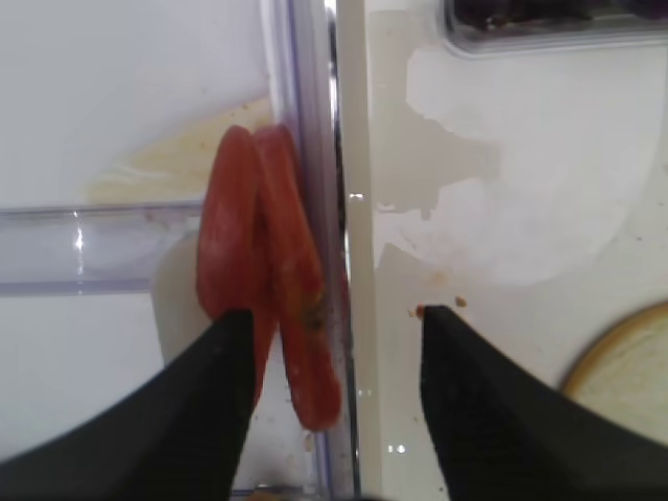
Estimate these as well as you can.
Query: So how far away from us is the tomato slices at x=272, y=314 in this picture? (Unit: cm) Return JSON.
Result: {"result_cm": 15.2}
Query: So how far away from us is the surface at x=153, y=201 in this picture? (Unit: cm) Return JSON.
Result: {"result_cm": 18.7}
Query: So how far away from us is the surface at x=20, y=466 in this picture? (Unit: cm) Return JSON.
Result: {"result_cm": 5.9}
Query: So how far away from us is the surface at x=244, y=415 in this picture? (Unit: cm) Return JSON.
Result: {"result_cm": 10.9}
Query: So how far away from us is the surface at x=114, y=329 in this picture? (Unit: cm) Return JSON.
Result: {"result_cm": 20.5}
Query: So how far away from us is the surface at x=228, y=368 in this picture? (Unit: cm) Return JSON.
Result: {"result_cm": 9.5}
